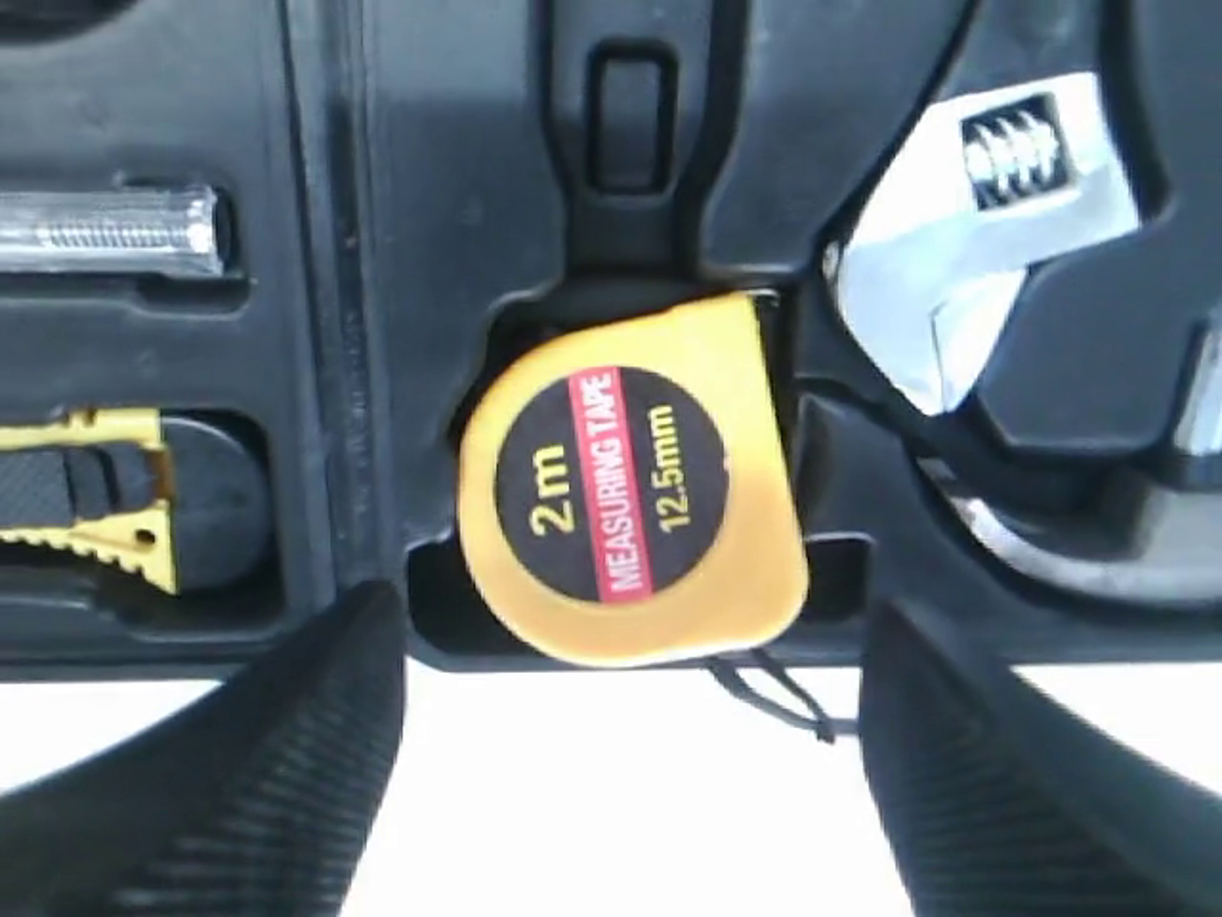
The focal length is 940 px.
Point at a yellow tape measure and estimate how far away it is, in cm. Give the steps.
Pixel: (642, 447)
Endpoints: (589, 331), (655, 662)
Apparent size = √((655 - 589)² + (662 - 331)²) = 338 px
Physical size ≈ 5.9 cm
Depth = focal length · physical size / apparent size = 940 · 5.9 / 338 = 16.4 cm
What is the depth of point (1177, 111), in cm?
15.4
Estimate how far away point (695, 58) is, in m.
0.162
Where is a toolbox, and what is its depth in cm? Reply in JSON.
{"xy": [316, 237], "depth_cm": 15.0}
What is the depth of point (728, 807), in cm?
24.3
